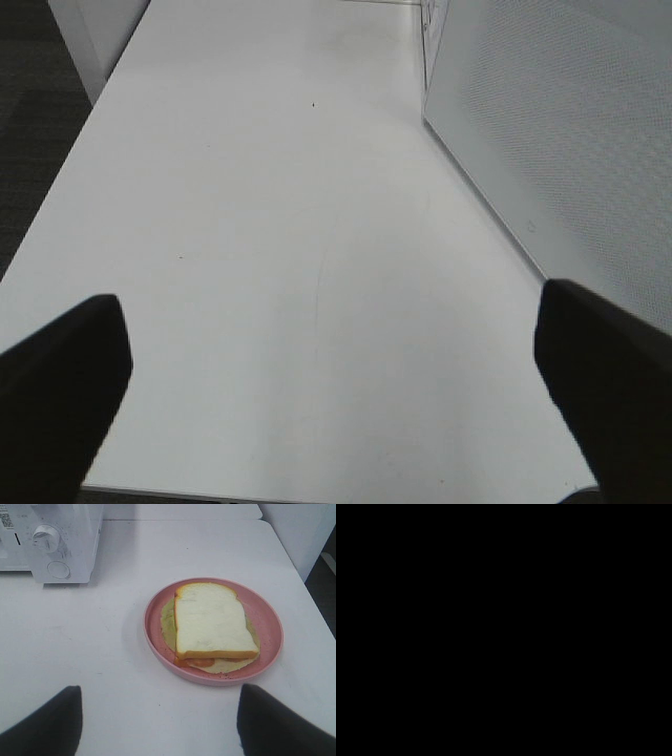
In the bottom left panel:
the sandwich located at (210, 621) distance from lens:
16.1 inches
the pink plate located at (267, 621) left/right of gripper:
right
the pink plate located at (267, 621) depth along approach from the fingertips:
12.9 inches
